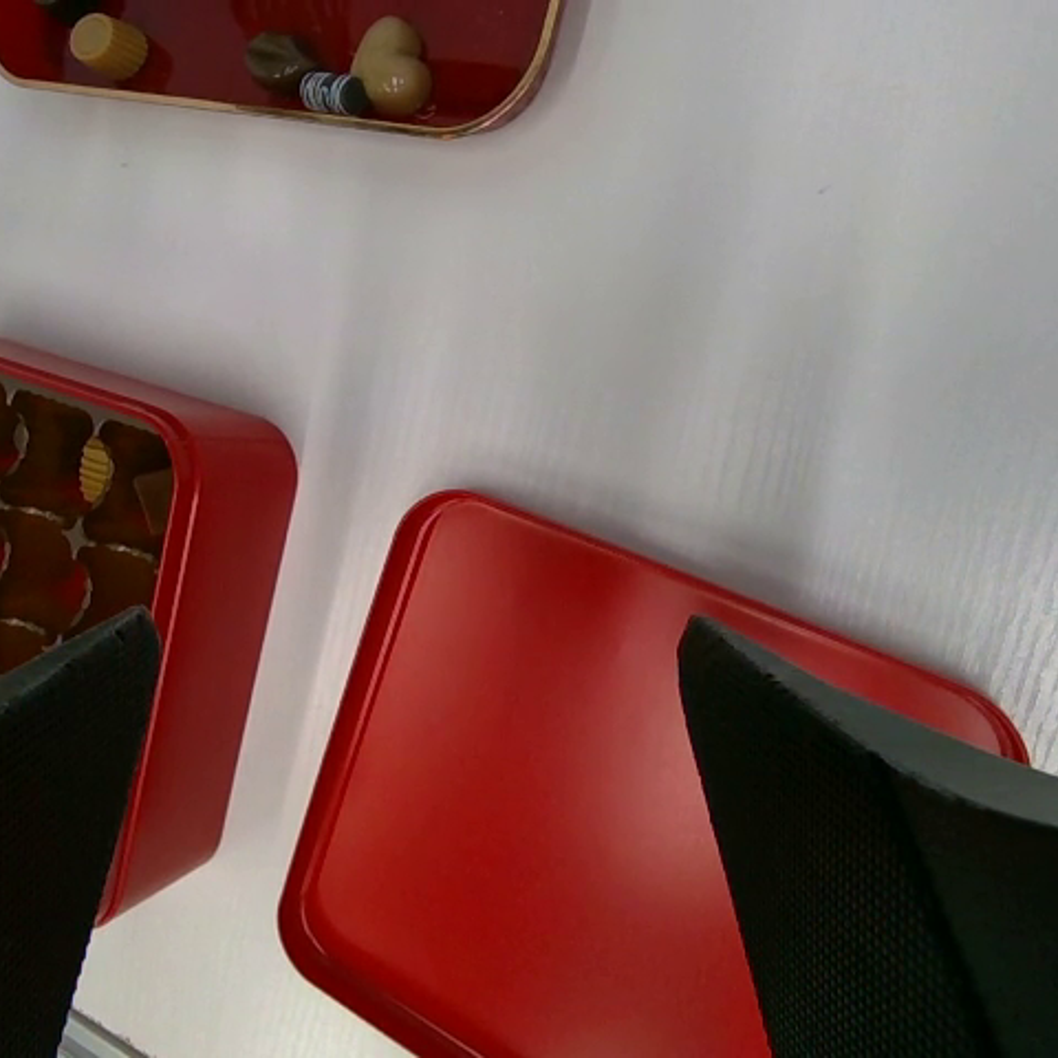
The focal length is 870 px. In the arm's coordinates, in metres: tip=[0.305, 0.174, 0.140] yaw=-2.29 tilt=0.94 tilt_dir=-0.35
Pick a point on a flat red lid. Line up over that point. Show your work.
Flat red lid: pixel (605, 750)
Where the gripper would land: (605, 579)
Offset right in the picture ≈ 0.000 m
Offset up in the picture ≈ -0.053 m
Picture right, in the arm's axes = (cos(yaw), sin(yaw)) = (cos(-2.29), sin(-2.29)) = (-0.659, -0.752)
Picture up, in the arm's axes = (-sin(yaw), cos(yaw)) = (0.752, -0.659)
Move = offset right · picture right + offset up · picture up = 0.000 · (-0.659, -0.752) + (-0.053) · (0.752, -0.659) = (-0.040, 0.035) m
Goal = tip + move = (0.305, 0.174) + (-0.040, 0.035) = (0.265, 0.209) m
Distance to move = √((-0.040)² + 0.035²) = 0.053 m
Lined up to begin with (within 0.02 m)? 0.053 ≥ 0.02, so no
